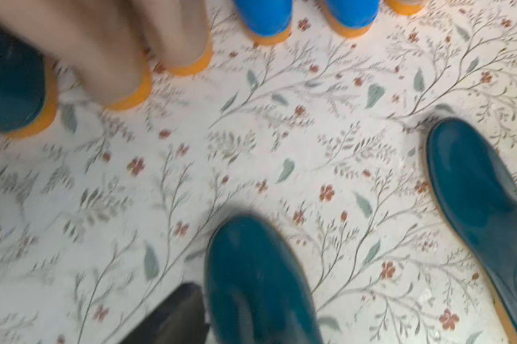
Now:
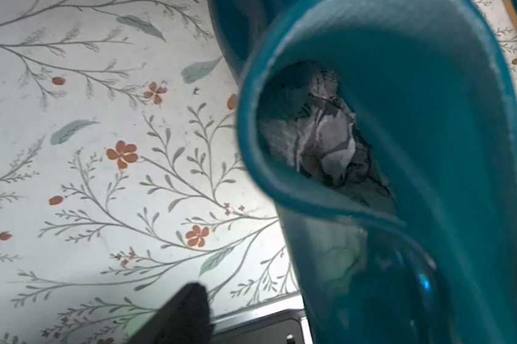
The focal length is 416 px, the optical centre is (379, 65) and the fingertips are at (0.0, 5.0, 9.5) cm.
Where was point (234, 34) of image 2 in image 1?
[229, 331]
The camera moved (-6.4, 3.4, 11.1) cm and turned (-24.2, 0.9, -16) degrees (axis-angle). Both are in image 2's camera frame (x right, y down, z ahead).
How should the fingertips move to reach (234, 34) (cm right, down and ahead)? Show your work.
Match in image 1: (229, 331)
Lens distortion: small, but non-square pixels can throw off triangulation
Depth ≈ 27.3 cm
Right of the camera = (x - centre x) * depth / focal length = (234 - 379) * 27.3 / 416 = -9.5 cm
Down from the camera = (y - centre y) * depth / focal length = (34 - 65) * 27.3 / 416 = -2.0 cm
Offset = (right, down, depth) - fingertips = (-9.5, -2.0, 27.3) - (0.0, 5.0, 9.5) = (-9.5, -7.0, 17.8) cm
If I closed now, would that point be between the fingertips? no
